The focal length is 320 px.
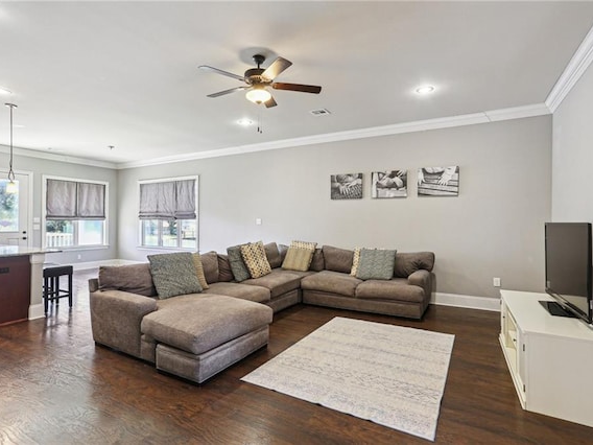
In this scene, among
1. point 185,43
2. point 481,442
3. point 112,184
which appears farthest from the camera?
point 112,184

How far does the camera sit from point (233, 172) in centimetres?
696

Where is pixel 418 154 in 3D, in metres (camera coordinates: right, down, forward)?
(1.91, -1.08, 5.10)

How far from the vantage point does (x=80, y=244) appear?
320 inches

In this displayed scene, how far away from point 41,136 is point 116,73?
3.79 meters

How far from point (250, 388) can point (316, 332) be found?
1343 mm

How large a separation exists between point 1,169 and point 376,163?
7.52 metres

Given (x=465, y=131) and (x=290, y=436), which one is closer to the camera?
(x=290, y=436)

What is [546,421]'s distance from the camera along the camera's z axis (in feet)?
6.88

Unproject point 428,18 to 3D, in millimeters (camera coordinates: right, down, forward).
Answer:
(998, -1542, 2447)

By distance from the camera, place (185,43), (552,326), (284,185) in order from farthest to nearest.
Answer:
(284,185)
(185,43)
(552,326)

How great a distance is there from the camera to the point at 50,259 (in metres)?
7.45

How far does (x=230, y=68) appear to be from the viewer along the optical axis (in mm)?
3277

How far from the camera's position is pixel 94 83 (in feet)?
11.8

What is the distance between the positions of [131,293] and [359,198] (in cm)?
374

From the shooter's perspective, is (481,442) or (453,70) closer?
(481,442)

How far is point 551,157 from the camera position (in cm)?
424

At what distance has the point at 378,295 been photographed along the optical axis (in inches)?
170

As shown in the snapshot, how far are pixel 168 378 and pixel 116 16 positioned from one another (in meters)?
2.85

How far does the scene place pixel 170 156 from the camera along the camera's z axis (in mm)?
7703

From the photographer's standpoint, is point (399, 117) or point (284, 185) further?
point (284, 185)

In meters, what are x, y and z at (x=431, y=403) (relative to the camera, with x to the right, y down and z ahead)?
(0.95, 1.27, 2.27)

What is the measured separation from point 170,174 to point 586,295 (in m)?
7.78
